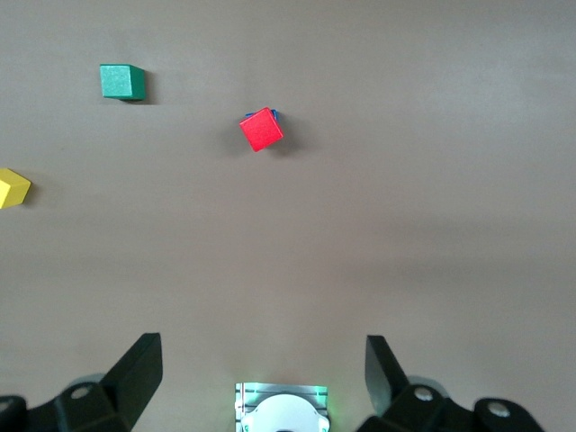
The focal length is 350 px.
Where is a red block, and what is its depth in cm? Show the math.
Position in the image: (262, 130)
Endpoints: (246, 138), (276, 121)
Apparent size = sqrt((276 - 246)**2 + (138 - 121)**2) = 34 px
Physical size ~ 5.1 cm
Distance from the camera = focal length * physical size / apparent size = 350 * 5.1 / 34 = 52.5 cm
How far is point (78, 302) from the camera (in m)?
0.688
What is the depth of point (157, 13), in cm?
56.2
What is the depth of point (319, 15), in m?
0.558
